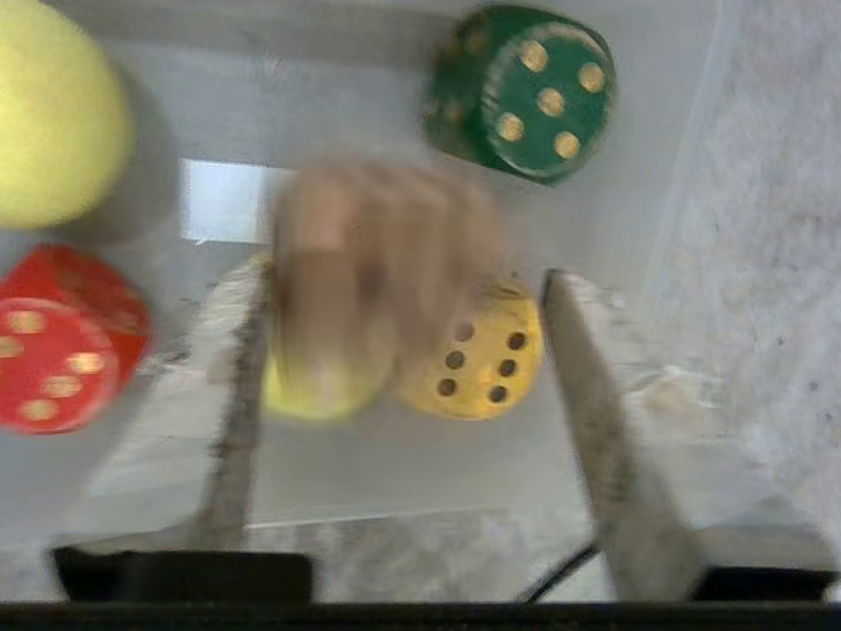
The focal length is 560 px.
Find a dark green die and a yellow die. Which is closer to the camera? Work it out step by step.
Dark green die: pixel (523, 92), depth ≈ 19.1 cm
Yellow die: pixel (482, 358), depth ≈ 21.5 cm
Comparison: 19.1 < 21.5
Closer: dark green die
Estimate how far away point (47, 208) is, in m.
0.18
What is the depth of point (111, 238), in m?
0.23
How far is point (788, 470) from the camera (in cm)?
38.3
